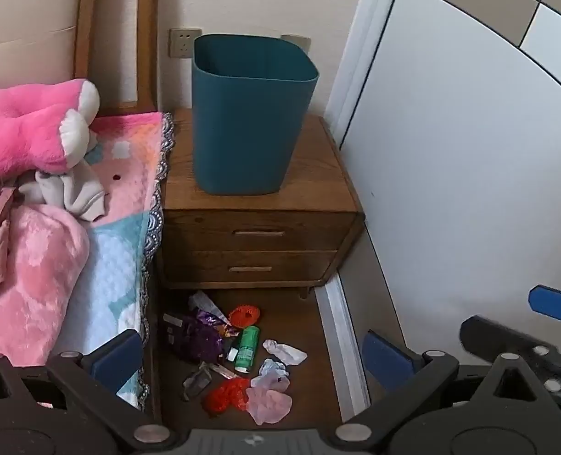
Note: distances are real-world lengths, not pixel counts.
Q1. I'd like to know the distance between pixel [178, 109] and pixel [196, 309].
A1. 57.0 cm

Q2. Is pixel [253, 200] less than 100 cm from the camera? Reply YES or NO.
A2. YES

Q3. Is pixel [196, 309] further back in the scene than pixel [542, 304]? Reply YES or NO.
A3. YES

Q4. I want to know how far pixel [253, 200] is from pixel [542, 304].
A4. 60.4 cm

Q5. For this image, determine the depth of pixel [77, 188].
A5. 55.8 cm

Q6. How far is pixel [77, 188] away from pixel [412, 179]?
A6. 67.2 cm

